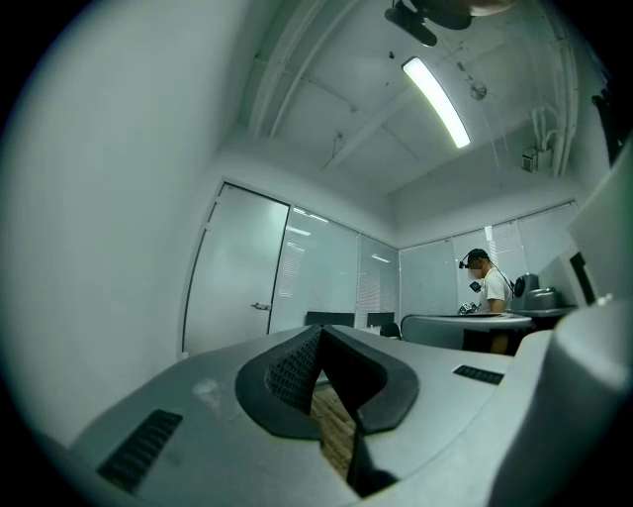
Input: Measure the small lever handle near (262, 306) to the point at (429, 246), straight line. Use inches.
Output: 118.6
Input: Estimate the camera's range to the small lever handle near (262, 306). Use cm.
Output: 155.4
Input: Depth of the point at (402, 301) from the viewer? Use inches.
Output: 108.6
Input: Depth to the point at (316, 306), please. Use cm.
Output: 188.1
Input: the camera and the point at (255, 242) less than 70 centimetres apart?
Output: no
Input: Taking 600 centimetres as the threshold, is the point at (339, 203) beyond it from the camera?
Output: no
